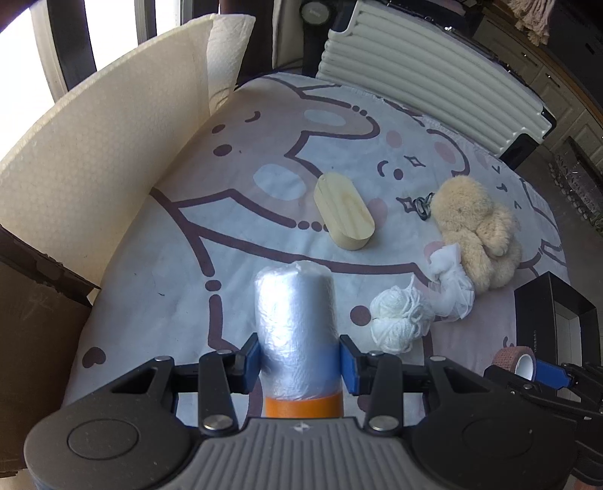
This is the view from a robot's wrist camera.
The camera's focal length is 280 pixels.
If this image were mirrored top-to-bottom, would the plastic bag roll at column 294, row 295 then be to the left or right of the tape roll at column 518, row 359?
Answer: left
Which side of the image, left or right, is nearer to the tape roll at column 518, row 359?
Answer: right
